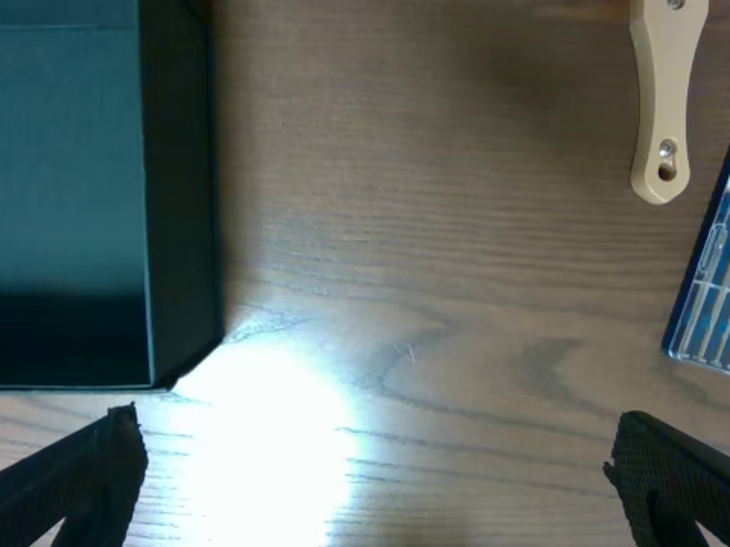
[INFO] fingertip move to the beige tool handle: 6.0 inches right; 1.2 inches up; 7.7 inches forward
